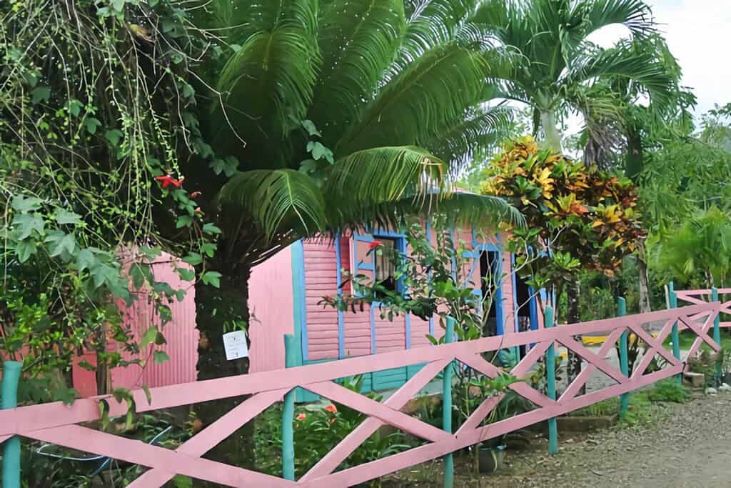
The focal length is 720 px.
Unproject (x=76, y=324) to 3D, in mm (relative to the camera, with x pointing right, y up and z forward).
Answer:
(-1599, -442, 3967)

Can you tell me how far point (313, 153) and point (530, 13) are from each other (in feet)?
20.6

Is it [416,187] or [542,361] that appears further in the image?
[542,361]

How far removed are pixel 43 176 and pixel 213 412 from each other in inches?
93.8

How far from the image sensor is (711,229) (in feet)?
57.5

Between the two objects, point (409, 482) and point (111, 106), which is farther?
point (409, 482)

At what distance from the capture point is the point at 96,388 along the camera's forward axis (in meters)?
7.84

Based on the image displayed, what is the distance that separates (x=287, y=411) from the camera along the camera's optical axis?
4559 mm

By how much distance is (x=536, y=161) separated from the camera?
773cm

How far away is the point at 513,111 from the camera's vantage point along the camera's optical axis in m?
6.55

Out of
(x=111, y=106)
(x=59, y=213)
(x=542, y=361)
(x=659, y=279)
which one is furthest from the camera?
(x=659, y=279)

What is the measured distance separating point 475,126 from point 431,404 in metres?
2.84

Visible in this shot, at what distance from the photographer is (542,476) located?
20.4 ft

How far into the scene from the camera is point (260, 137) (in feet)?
17.2

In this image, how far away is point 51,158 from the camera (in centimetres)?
343

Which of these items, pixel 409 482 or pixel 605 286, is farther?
pixel 605 286

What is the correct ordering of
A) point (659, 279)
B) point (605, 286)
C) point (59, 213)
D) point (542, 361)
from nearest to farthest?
point (59, 213), point (542, 361), point (659, 279), point (605, 286)

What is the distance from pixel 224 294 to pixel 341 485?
65.9 inches

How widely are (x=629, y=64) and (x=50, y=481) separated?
9.46m

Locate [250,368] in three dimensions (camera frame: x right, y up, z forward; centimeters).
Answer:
(-143, -155, 895)

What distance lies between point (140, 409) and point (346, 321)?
617cm

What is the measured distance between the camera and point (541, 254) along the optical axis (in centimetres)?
789

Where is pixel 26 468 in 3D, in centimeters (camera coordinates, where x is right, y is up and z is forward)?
(-205, -135, 434)
